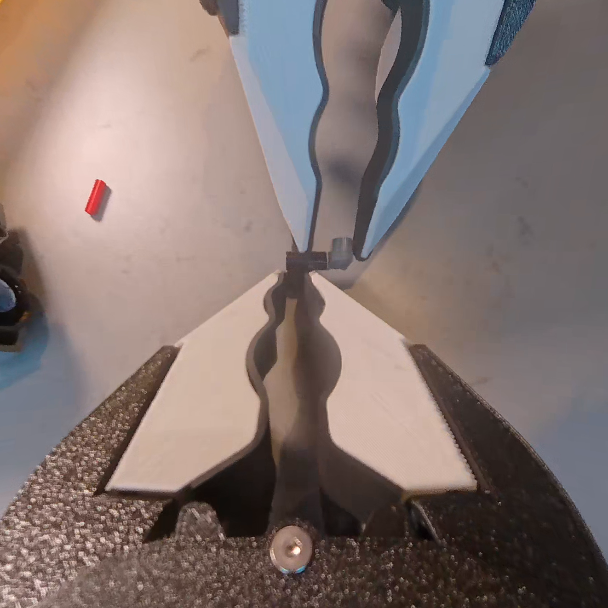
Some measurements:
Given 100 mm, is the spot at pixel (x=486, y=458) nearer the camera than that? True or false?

True.

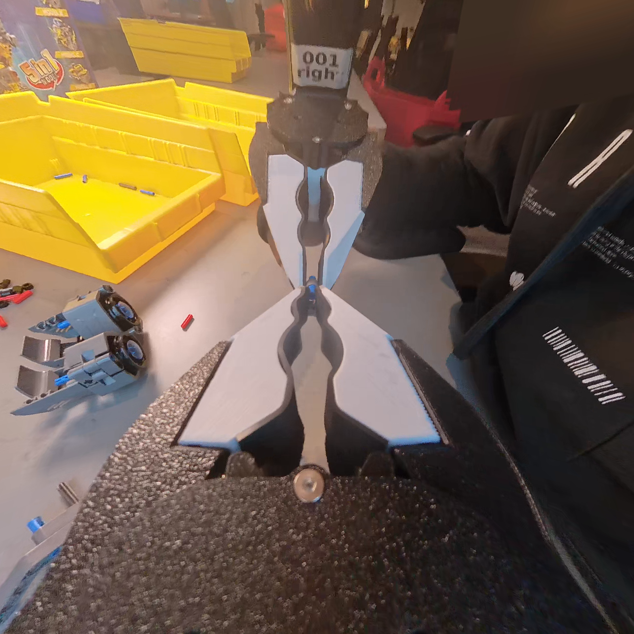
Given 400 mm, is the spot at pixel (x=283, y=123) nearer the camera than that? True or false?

True.

